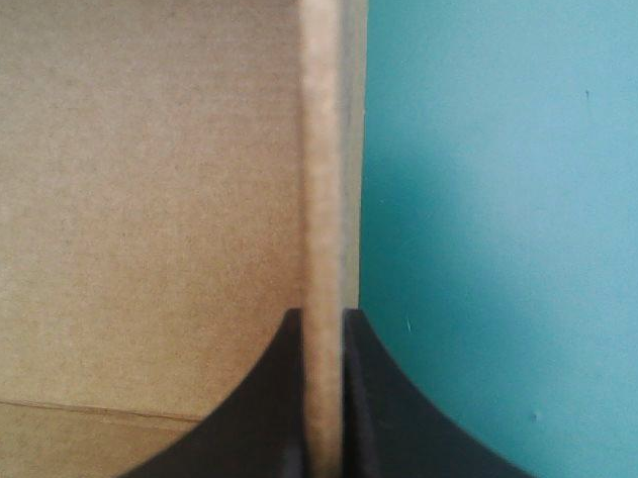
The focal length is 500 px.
From the viewpoint of this photo, the point at (546, 33) is 0.275 meters away.
The depth of the point at (602, 249) is 0.260 meters.
The camera is separated from the point at (555, 72) by 0.272 meters.
Measured from the camera, the point at (619, 111) is 0.261 meters away.
The nearer to the camera, of the point at (373, 53) and the point at (616, 39), is the point at (616, 39).
The point at (42, 138) lies at roughly 0.189 meters from the camera.
The Euclidean distance from the point at (546, 33) to the point at (555, 72) measures 0.023 meters.
